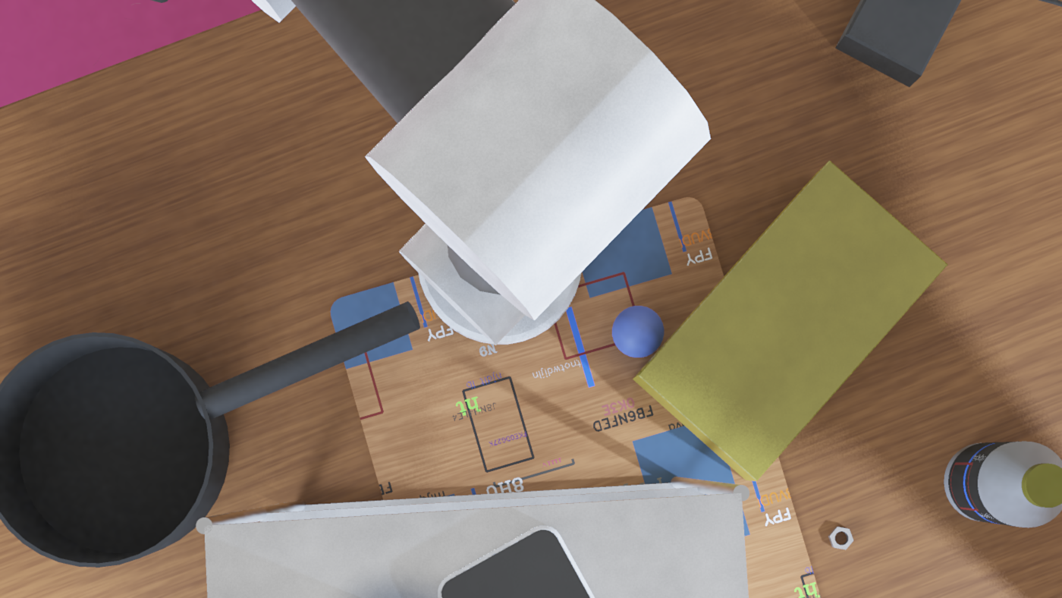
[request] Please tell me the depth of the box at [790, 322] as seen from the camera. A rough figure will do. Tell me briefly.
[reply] About 1.4 meters.
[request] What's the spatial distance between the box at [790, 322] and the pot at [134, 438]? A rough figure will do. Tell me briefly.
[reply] Just about 0.5 meters.
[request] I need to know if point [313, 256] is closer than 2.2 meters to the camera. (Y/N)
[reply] Y
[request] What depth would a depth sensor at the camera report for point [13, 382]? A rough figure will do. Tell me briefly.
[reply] Around 1.4 meters.
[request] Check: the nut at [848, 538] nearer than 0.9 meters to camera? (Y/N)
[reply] N
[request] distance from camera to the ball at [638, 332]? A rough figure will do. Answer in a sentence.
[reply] I'd say 1.5 meters.
